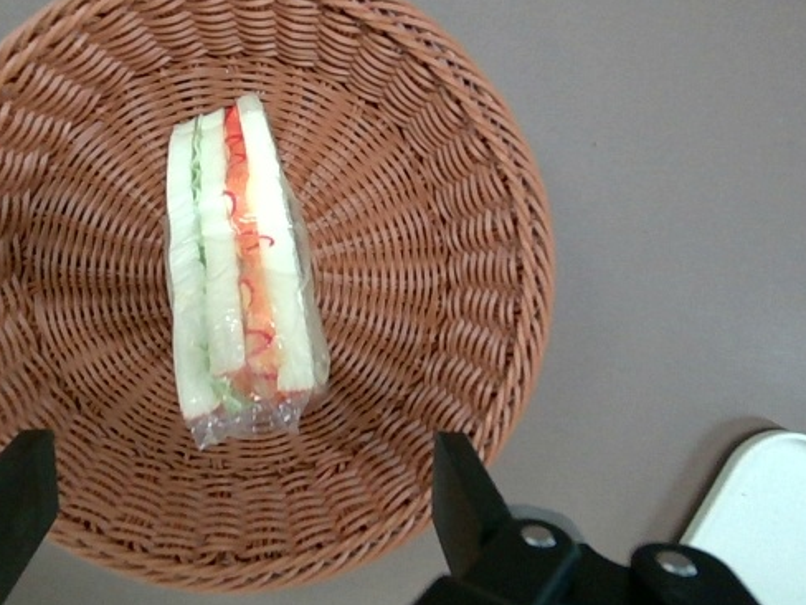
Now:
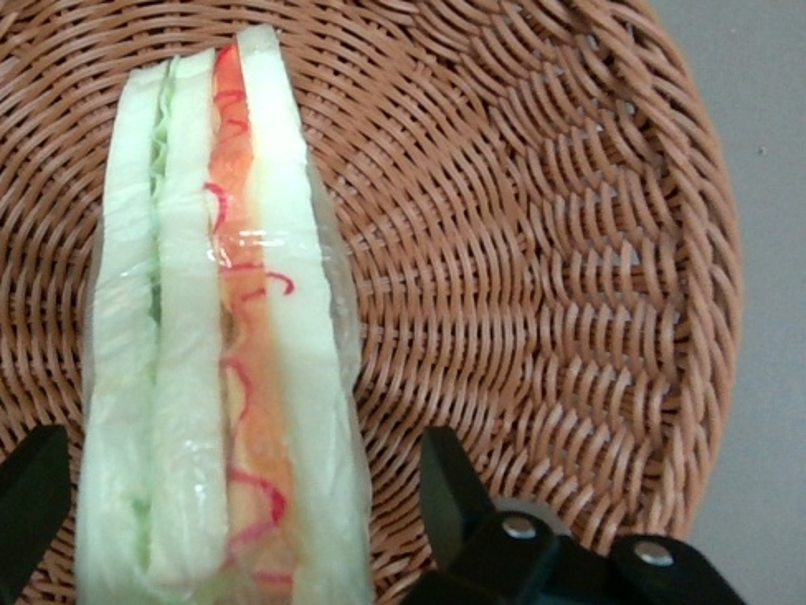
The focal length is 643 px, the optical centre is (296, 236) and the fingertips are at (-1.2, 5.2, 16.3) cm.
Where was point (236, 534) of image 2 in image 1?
[249, 353]
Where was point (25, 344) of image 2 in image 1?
[117, 300]
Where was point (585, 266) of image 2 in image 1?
[468, 228]
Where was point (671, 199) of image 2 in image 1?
[504, 181]
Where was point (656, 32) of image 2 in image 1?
[486, 86]
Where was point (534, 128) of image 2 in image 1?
[429, 142]
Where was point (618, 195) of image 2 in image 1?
[479, 181]
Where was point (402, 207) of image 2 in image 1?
[348, 198]
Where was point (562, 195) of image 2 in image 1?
[451, 183]
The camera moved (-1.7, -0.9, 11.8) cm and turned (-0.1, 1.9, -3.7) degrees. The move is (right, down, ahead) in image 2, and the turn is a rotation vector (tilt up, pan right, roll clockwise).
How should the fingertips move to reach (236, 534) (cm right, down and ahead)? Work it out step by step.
In image 1: (249, 353)
Lens distortion: small
Without the rotation = (249, 353) rotated by (0.1, -1.9, 3.7) degrees = (220, 348)
Parallax in y = 348 - 534 = -186 px
Pixels from centre = 348 - 236 = 112 px
Depth = (focal length * move down - pixels from centre * move ahead) / parallax = (643 * (-0.9) - 112 * 11.8) / (-186) = (-578.7 - 1321.6) / (-186) = -1900.3 / (-186) = 10.2 cm
Right of the camera = (x - centre x) * depth / focal length = (236 - 296) * 10.2 / 643 = -1.0 cm
Down from the camera = (y - centre y) * depth / focal length = (534 - 236) * 10.2 / 643 = 4.7 cm
From the fingertips = (right, down, depth) - fingertips = (-1.0, 4.7, 10.2) - (-1.2, 5.2, 16.3) = (0.2, -0.5, -6.1) cm
Is that point where the fingertips would close? no
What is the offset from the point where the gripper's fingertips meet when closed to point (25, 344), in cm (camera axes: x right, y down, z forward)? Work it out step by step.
In image 1: (117, 300)
Lens distortion: small
Without the rotation = (117, 300) rotated by (0.1, -1.9, 3.7) degrees = (90, 287)
Parallax in x = 90 - 25 = 65 px
Pixels from centre = 90 - 296 = -206 px
Depth = (focal length * move right - pixels from centre * move ahead) / parallax = (643 * (-1.7) - (-206) * 11.8) / 65 = (-1093.1 - (-2430.8)) / 65 = 1337.7 / 65 = 20.6 cm
Right of the camera = (x - centre x) * depth / focal length = (25 - 296) * 20.6 / 643 = -8.7 cm
Down from the camera = (y - centre y) * depth / focal length = (344 - 236) * 20.6 / 643 = 3.5 cm
From the fingertips = (right, down, depth) - fingertips = (-8.7, 3.5, 20.6) - (-1.2, 5.2, 16.3) = (-7.5, -1.7, 4.3) cm
Is that point where the fingertips would close? no
